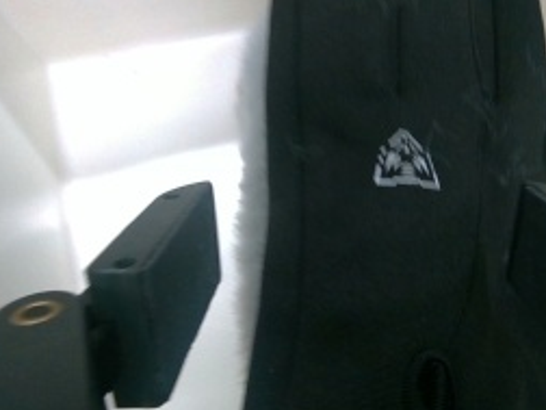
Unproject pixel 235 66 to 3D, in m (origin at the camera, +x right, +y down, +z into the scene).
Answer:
(-0.016, -0.062, 0.217)

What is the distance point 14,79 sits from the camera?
206mm

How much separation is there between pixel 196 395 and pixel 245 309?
0.04 m

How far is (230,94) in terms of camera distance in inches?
8.37

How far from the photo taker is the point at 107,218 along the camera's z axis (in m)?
0.20

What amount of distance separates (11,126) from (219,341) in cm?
12.1

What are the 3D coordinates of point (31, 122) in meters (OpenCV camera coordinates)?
(-0.098, -0.033, 0.207)

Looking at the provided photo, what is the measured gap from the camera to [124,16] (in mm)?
205

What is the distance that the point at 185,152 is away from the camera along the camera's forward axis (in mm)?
205

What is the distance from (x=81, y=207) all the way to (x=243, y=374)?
9.2 cm

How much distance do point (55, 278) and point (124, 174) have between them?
4.8cm

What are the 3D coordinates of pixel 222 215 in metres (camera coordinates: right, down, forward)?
(-0.020, 0.005, 0.196)

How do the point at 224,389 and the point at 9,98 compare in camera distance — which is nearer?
the point at 224,389

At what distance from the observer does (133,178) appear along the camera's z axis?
0.20 m

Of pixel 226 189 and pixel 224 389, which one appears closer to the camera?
pixel 224 389

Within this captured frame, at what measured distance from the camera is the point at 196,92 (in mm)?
213

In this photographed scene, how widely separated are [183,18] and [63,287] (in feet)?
0.40

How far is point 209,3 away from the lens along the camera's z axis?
208 mm

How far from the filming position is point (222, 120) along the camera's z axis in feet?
0.69

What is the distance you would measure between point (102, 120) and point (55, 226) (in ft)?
0.16
